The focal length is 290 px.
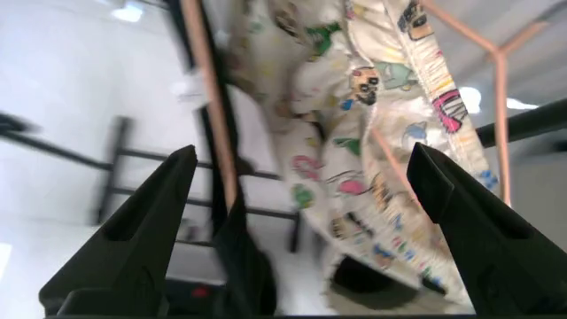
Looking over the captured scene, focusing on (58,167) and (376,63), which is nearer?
(376,63)

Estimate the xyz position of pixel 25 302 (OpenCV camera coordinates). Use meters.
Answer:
(-0.885, 0.487, 0.978)

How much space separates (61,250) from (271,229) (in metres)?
0.761

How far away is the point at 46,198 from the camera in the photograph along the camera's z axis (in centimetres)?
103.6

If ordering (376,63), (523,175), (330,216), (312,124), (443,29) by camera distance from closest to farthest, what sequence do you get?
1. (376,63)
2. (312,124)
3. (330,216)
4. (443,29)
5. (523,175)

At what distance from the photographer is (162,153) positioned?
3.647ft

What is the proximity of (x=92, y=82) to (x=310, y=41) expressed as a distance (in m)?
1.179

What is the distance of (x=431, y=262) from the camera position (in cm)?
29.0

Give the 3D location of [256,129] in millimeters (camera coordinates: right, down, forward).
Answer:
(-103, -129, 1180)

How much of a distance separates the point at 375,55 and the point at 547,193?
4.568 feet

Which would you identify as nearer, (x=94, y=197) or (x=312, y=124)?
(x=312, y=124)

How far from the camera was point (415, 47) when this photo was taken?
0.655ft

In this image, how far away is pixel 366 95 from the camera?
0.235m

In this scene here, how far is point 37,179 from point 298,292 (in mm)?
1060

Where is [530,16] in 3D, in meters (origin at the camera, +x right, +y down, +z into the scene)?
(0.790, -0.461, 0.896)

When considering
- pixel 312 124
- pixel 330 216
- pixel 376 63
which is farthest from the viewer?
pixel 330 216

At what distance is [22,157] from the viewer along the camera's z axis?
104.7 centimetres

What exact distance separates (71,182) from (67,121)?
0.238 meters

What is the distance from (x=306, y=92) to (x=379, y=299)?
0.782 metres

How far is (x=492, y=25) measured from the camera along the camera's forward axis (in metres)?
0.968

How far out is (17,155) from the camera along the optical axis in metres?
1.045

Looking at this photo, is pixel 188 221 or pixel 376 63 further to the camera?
pixel 188 221

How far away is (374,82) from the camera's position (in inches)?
8.91
